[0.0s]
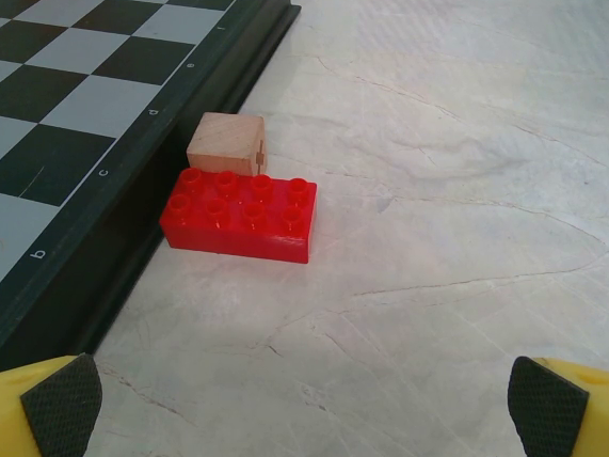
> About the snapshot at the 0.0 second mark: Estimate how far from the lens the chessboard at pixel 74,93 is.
19.5 centimetres
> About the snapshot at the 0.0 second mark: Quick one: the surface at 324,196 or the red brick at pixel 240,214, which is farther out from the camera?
The surface at 324,196
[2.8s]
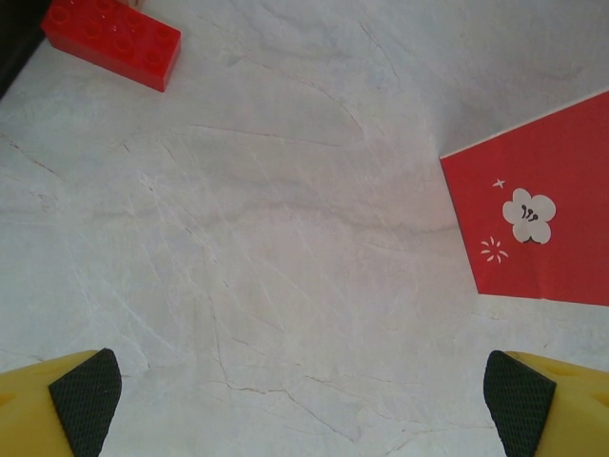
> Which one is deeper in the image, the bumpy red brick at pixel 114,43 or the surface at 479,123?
The surface at 479,123
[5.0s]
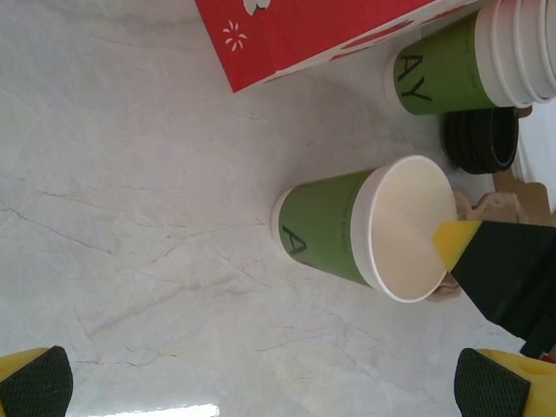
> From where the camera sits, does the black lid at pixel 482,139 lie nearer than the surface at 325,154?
No
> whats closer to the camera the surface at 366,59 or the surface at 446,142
The surface at 366,59
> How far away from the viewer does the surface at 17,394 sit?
7.2 centimetres
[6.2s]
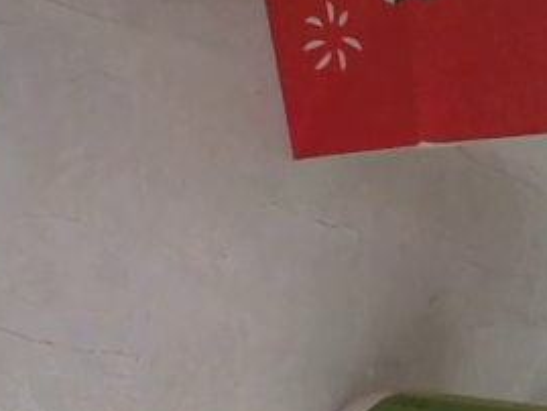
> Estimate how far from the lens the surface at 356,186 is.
27.7 centimetres
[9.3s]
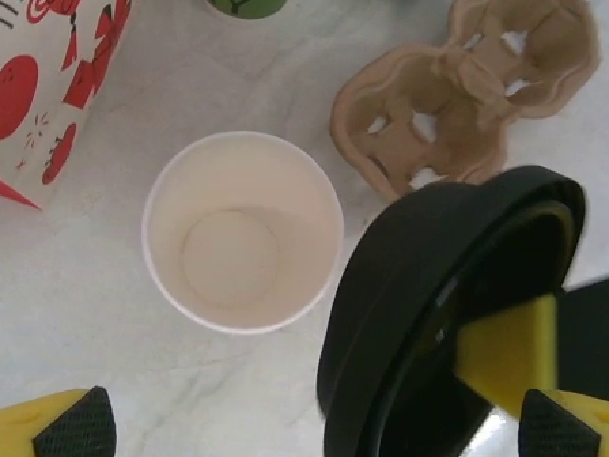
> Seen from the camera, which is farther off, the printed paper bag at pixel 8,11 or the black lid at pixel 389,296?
The printed paper bag
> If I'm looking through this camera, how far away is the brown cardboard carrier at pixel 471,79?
34.3 centimetres
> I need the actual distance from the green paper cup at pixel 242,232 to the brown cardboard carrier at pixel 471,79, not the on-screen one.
17.8 centimetres
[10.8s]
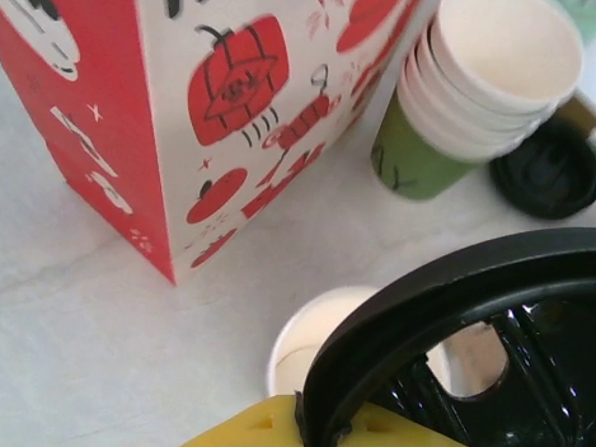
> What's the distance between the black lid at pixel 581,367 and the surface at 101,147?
19.1 centimetres
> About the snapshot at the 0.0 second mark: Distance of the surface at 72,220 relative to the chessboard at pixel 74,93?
8.1 centimetres
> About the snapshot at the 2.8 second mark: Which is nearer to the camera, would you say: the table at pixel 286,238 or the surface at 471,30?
The table at pixel 286,238
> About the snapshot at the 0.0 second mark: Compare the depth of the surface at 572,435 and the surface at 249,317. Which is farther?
The surface at 249,317
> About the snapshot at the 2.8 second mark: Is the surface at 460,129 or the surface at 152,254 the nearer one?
The surface at 152,254
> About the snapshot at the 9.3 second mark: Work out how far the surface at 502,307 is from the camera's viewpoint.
14.2 centimetres
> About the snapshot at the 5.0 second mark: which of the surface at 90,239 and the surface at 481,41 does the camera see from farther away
The surface at 481,41
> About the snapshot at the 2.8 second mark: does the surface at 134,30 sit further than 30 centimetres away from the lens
No
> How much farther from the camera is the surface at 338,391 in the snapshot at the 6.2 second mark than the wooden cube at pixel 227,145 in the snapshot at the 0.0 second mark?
8.4 centimetres
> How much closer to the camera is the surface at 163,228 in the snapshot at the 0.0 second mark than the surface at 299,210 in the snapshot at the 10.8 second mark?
19.7 centimetres
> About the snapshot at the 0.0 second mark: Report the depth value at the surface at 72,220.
14.8 centimetres
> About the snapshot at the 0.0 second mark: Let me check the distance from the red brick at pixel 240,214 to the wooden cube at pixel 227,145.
3.4 centimetres
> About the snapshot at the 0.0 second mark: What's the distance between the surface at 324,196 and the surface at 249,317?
7.3 centimetres
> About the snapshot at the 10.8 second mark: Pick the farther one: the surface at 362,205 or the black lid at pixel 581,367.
The surface at 362,205
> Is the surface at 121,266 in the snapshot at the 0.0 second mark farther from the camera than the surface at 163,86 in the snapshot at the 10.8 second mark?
Yes
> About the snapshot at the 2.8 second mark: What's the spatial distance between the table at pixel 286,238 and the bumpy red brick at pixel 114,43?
14.7 centimetres
